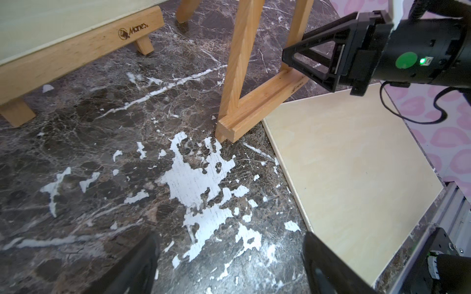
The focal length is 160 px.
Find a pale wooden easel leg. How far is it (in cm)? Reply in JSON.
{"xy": [249, 10], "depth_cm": 13.5}
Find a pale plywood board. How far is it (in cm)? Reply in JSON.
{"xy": [365, 184], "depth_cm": 31.6}
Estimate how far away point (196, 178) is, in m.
0.21
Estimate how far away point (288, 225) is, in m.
0.24
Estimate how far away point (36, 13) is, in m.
0.14
